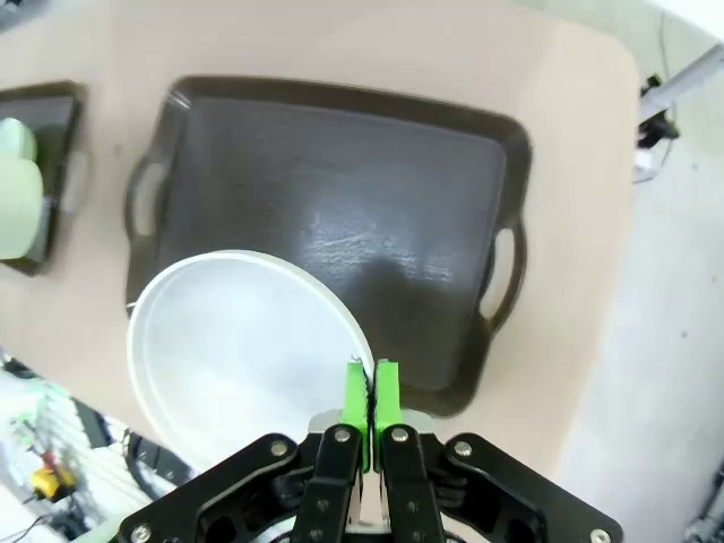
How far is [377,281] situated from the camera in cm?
39.2

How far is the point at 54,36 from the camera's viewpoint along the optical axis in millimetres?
451

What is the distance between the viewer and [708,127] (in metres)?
1.089

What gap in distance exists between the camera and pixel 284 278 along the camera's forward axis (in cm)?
16.4

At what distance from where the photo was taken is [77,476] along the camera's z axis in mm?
666

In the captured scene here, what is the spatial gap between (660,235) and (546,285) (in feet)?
3.809

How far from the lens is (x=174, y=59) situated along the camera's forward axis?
416mm

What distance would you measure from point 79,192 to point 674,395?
5.822 ft

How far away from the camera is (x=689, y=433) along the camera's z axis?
1.166 m

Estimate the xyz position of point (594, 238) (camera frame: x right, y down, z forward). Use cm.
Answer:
(22.5, -4.2, 36.3)

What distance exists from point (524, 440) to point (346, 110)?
383mm

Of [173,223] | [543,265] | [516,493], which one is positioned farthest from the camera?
[173,223]

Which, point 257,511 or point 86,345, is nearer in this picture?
point 257,511

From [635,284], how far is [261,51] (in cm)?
132.3

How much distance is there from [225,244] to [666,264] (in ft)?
4.618

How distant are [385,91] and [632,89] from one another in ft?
0.885

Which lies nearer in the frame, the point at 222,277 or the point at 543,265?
the point at 222,277

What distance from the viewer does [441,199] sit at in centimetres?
37.8

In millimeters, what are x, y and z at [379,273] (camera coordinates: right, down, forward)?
(12, -7, 391)

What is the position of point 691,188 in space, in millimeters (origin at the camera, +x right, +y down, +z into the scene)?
(1169, -331, 1125)

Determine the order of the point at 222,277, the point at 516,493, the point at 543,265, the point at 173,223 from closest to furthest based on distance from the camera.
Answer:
1. the point at 516,493
2. the point at 222,277
3. the point at 543,265
4. the point at 173,223

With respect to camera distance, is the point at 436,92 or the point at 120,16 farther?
the point at 120,16

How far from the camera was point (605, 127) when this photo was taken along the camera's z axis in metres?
0.351
